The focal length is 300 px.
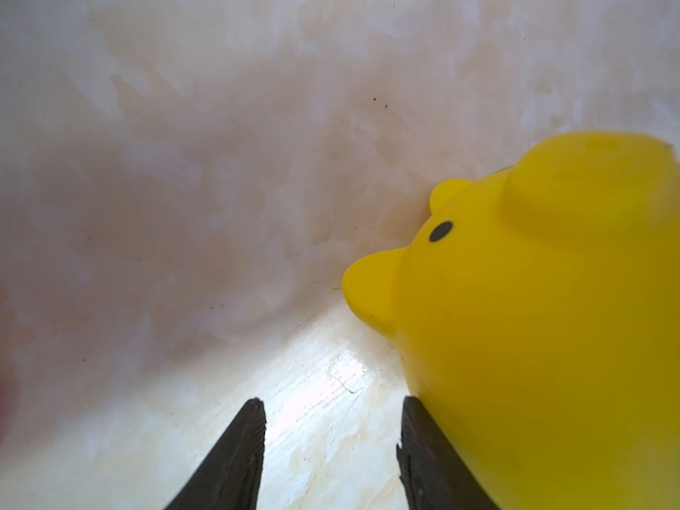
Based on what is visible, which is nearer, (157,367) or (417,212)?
(157,367)

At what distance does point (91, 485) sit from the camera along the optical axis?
109 mm

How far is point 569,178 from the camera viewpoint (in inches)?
2.73

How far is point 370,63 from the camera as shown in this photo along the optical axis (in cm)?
12.9

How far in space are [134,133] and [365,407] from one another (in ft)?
0.467

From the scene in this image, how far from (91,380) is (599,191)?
15.8 cm

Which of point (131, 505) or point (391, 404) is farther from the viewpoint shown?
point (391, 404)

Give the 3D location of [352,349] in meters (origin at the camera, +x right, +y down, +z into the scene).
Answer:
(0.006, 0.040, 0.140)

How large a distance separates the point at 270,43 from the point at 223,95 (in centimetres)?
2.7

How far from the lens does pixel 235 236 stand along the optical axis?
11.7 cm

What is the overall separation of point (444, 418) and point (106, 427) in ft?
0.384

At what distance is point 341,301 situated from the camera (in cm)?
13.6

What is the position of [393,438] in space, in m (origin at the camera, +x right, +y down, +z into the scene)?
(0.026, 0.084, 0.153)

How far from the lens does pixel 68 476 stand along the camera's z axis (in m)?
0.106

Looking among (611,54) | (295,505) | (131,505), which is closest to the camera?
(131,505)

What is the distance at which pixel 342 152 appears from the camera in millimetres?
129

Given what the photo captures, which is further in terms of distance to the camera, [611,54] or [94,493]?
[611,54]

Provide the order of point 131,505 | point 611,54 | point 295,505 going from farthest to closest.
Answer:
point 611,54 → point 295,505 → point 131,505

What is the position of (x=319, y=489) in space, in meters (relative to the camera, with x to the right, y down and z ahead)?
(-0.010, 0.101, 0.142)

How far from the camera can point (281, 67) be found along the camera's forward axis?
11.7 cm

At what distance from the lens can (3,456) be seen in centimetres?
9.9

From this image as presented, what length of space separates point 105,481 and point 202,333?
6.0cm
